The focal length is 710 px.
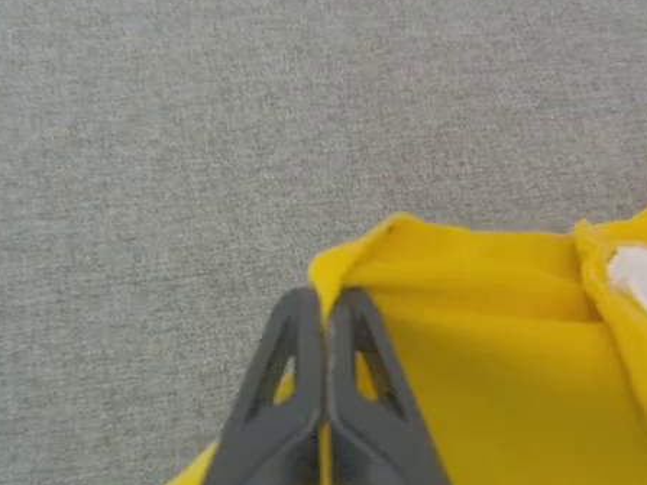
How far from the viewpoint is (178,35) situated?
0.697 ft

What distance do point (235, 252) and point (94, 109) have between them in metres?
0.060

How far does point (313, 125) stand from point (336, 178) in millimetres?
18

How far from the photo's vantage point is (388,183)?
190 millimetres

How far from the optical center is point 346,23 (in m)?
0.217

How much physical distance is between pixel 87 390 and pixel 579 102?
0.154 m

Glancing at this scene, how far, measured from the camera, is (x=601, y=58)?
0.215 m

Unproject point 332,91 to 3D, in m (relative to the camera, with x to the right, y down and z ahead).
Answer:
(0.002, -0.043, 0.204)

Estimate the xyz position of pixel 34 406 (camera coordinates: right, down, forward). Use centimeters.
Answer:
(-6.4, 3.6, 16.3)

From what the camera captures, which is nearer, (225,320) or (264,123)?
(225,320)

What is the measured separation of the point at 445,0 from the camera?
224 mm

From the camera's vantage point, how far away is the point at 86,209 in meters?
0.184

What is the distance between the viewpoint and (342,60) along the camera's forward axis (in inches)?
8.26

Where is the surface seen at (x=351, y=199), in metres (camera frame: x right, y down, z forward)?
(0.007, -0.011, 0.188)

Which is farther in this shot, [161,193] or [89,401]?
[161,193]

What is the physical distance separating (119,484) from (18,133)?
0.317ft

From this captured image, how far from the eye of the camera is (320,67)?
8.18 inches

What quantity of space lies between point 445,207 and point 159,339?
7.8 centimetres

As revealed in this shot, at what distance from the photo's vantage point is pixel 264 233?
182 mm

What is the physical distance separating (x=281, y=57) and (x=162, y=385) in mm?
100
